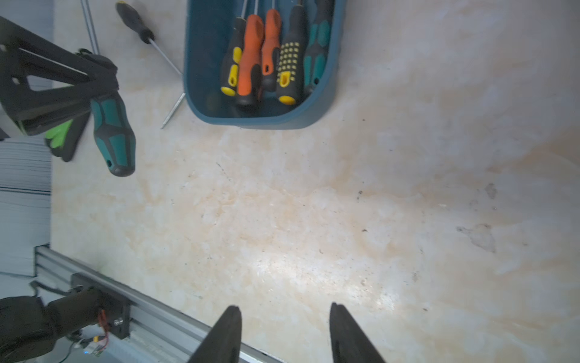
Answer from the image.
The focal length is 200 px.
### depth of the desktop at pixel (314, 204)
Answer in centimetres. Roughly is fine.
23

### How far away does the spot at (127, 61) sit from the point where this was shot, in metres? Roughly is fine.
0.36

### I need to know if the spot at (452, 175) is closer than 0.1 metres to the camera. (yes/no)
No.

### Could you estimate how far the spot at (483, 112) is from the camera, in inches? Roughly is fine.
7

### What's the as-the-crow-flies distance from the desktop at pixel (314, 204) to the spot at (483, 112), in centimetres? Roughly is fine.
17

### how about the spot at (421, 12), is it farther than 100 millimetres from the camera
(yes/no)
Yes.

